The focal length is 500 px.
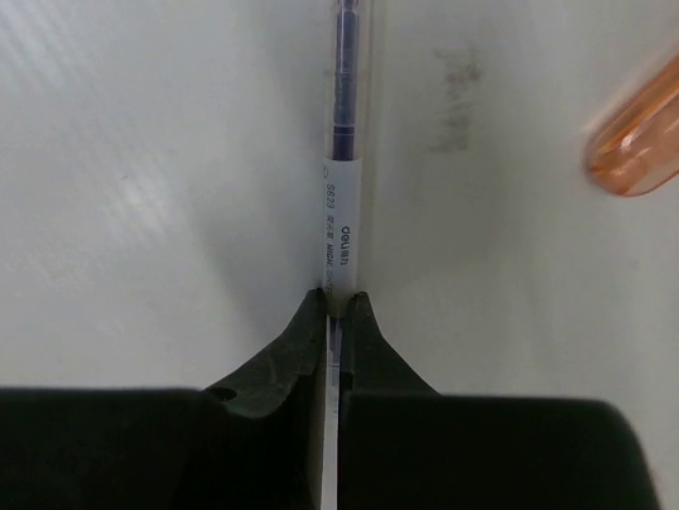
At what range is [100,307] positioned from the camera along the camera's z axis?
0.487ft

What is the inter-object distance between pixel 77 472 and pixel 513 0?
116 millimetres

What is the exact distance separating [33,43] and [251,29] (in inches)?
1.89

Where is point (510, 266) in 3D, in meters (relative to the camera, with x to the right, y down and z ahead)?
(0.051, 0.004, 0.146)

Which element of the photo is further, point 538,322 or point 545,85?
point 538,322

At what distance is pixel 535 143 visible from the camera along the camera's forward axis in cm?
12.5

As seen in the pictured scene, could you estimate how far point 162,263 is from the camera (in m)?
0.141

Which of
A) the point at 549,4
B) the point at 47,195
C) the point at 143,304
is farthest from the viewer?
the point at 143,304

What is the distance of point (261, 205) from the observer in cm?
13.2

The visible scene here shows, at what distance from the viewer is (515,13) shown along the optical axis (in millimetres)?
108

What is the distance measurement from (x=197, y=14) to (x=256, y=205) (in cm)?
4.8

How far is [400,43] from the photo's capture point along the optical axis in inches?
4.36

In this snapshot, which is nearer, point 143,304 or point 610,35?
point 610,35

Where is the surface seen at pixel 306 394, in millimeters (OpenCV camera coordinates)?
(-5, 21, 75)

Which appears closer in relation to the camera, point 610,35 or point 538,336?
point 610,35

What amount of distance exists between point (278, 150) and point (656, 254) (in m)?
0.116

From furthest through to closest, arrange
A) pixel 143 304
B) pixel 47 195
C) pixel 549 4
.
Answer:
1. pixel 143 304
2. pixel 47 195
3. pixel 549 4

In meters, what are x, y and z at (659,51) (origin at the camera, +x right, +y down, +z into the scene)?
(0.076, -0.049, 0.113)

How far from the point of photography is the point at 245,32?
109mm

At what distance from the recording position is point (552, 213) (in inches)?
5.36

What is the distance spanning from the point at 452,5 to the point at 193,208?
81 mm

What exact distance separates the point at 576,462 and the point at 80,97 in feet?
0.405

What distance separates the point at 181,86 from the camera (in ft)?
0.376
